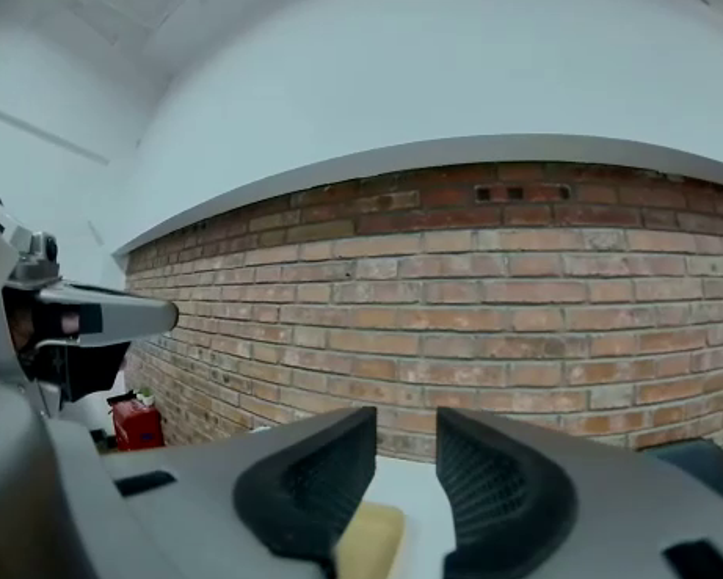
- How far off is point (571,203) from whoever took this picture (m)? Just the number.
= 0.378
- Which sits in front relative to the camera, point (421,181) or point (272,422)?
= point (421,181)
- In this photo, does point (588,287) lie less than 0.19 meters from the point the shot was taken from?
= No
